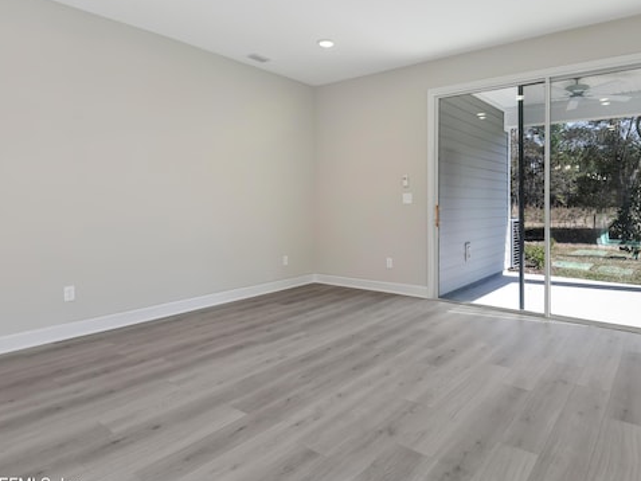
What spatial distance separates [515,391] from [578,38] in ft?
11.2

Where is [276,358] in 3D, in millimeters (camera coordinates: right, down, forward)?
(-322, 887, 3151)

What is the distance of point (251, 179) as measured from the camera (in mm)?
5239

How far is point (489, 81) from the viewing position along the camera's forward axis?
4237 millimetres

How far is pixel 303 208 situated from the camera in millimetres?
5940

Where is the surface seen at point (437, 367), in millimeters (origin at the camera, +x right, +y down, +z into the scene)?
(844, 905, 2844)

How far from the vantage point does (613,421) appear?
80.1 inches

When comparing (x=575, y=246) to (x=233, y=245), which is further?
(x=233, y=245)

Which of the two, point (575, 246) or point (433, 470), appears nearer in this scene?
point (433, 470)

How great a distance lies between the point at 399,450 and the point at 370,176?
399cm

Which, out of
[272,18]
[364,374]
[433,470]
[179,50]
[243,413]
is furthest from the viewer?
[179,50]

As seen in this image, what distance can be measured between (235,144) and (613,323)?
4518 mm

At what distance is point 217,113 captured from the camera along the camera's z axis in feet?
15.8

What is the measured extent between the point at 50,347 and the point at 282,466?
2696 millimetres

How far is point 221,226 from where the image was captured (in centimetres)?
494

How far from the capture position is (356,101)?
550cm

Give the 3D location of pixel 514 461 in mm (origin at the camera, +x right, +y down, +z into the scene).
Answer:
(872, 990, 1765)

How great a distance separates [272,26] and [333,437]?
3.66 metres

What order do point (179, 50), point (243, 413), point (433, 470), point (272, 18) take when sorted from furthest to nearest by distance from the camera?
point (179, 50) > point (272, 18) > point (243, 413) > point (433, 470)

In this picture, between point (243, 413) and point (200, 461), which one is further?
point (243, 413)

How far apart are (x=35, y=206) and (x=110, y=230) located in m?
0.61

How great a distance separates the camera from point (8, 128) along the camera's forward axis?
3.45m

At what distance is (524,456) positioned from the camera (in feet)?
5.90
